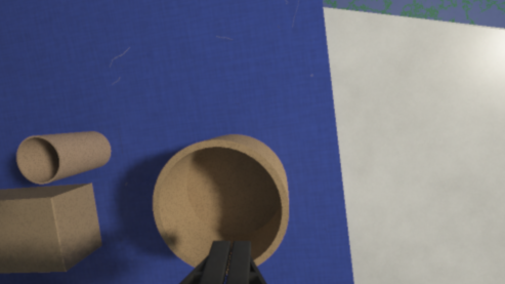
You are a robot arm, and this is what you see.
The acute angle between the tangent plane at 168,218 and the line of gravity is 0 degrees.
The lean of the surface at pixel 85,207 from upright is 0 degrees.
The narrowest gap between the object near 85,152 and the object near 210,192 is 7 cm.
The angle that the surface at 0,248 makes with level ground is 0 degrees.
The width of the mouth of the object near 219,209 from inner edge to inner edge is 8 cm.
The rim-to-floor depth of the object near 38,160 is 4 cm.
